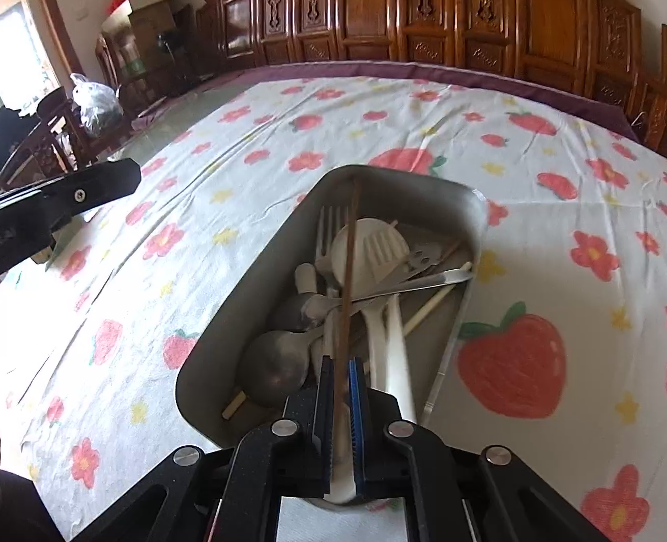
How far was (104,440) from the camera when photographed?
174mm

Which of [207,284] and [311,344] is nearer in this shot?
[311,344]

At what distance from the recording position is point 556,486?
0.371 feet

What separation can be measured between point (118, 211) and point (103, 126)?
1.422 metres

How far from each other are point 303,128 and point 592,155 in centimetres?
41.6

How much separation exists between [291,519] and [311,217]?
200mm

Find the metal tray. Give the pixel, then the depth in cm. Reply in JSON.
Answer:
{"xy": [465, 201], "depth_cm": 20.2}

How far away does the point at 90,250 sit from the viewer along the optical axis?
346 mm

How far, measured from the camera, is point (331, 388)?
0.333 feet

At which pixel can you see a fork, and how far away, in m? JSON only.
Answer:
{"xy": [330, 232], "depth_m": 0.235}

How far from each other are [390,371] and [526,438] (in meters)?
0.096

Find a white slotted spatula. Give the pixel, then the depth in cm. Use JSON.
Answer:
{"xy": [383, 252], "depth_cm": 21.3}

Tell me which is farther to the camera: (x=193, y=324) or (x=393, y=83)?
(x=393, y=83)

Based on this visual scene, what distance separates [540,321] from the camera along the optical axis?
0.183m

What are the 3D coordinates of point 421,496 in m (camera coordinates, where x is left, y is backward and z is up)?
(-0.018, -0.050, -0.045)

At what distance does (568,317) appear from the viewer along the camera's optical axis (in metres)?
0.179

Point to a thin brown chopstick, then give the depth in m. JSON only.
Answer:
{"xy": [349, 273], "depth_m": 0.199}

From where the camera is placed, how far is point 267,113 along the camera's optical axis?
491 mm

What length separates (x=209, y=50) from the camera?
4.469 feet

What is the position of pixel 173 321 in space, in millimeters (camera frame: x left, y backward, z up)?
(135, -238, -41)

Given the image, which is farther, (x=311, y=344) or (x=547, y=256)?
(x=547, y=256)
